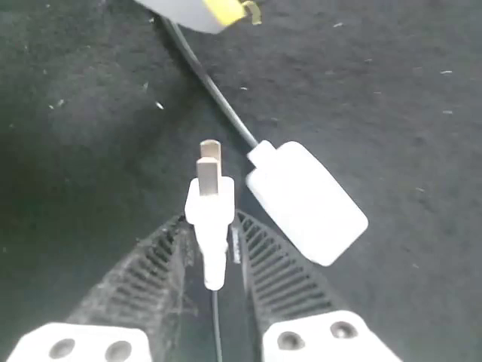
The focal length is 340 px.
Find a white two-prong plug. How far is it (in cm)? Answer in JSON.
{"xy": [209, 197], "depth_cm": 11.2}
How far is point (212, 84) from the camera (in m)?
0.158
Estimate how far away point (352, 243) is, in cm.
16.9
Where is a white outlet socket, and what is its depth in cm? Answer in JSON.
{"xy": [306, 200], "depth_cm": 14.4}
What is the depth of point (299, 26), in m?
0.167
